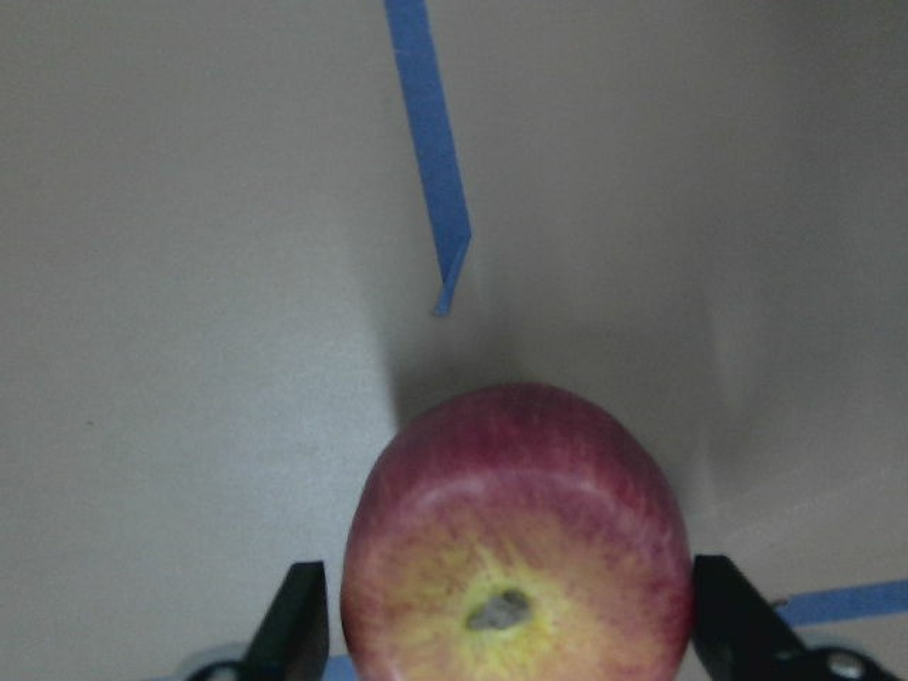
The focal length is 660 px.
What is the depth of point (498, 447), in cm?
12.3
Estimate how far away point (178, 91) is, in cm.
17.0
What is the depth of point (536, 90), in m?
0.16
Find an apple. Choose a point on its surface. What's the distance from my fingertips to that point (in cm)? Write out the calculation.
Where the fingertips would meet: pixel (505, 578), depth ~ 16.0 cm
Apple: pixel (518, 552), depth ~ 11.6 cm
Forward = object depth - fingertip depth = 11.6 - 16.0 = -4.4 cm
Right of the fingertips ~ -0.1 cm
Down from the fingertips ~ -2.0 cm
Distance = sqrt(forward**2 + right**2 + down**2) = sqrt((-4.4)**2 + (-0.1)**2 + (-2.0)**2) = 4.8 cm
